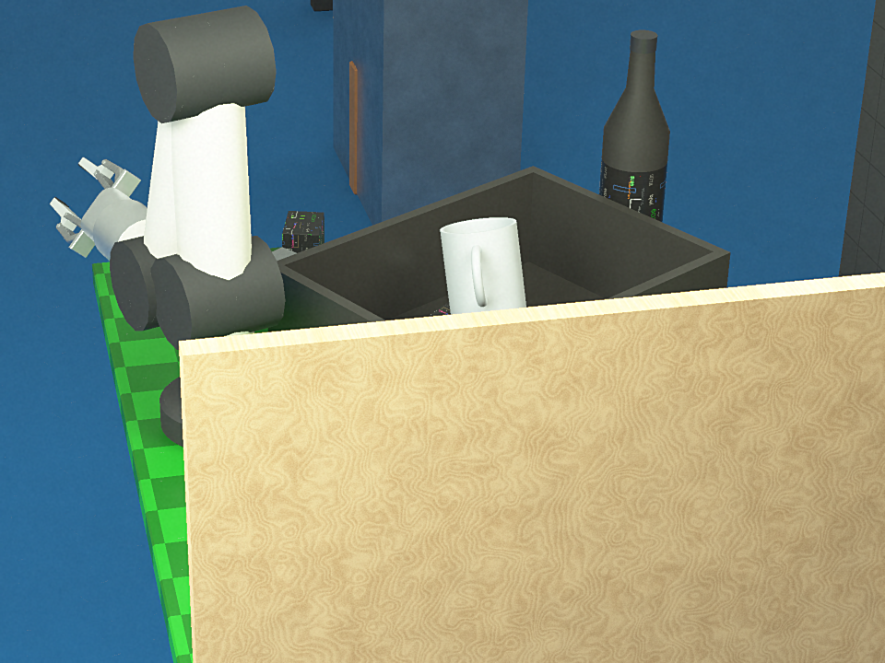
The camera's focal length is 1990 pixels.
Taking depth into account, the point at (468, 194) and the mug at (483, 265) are 0.2 m apart.
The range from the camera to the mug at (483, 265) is 2.1 m.
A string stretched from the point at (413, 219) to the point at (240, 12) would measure 0.4 m.
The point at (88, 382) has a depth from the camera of 3.7 m.
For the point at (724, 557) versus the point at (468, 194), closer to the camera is the point at (724, 557).
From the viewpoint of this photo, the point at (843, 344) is 1.4 m away.
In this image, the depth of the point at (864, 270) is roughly 2.6 m.
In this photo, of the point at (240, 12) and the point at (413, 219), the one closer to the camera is the point at (240, 12).
